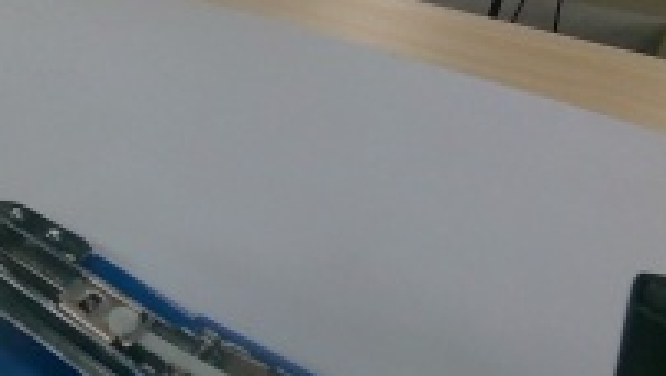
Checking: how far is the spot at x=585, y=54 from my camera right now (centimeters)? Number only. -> 38.4
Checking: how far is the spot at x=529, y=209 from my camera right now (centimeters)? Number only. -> 25.3
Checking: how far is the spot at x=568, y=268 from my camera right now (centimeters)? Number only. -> 23.1
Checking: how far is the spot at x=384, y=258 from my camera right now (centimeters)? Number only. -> 23.1
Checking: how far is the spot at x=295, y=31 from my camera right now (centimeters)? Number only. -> 35.1
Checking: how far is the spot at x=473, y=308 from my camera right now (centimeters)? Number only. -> 21.7
